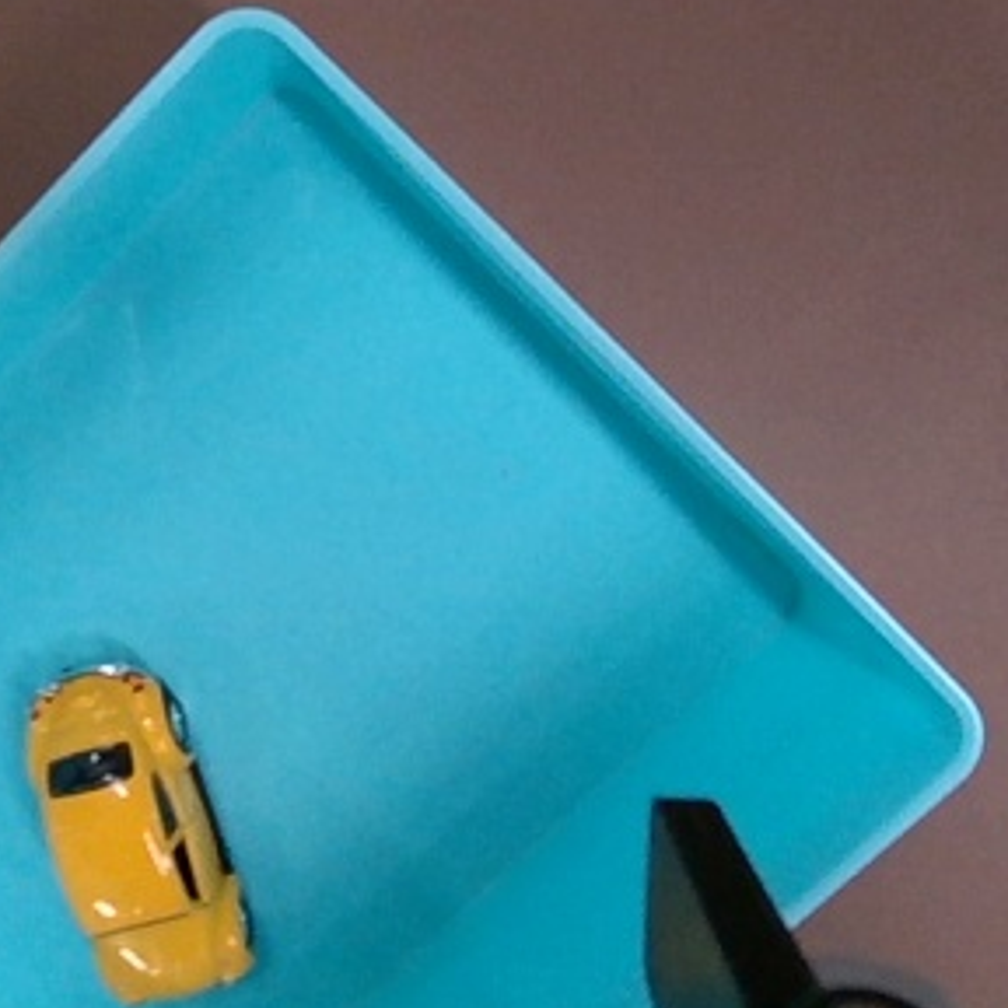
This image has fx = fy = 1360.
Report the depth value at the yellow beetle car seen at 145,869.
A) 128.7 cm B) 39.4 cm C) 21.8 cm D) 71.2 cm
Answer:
B
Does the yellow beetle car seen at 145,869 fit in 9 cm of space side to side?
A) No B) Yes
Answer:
B
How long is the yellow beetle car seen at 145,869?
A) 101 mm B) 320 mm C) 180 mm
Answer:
A
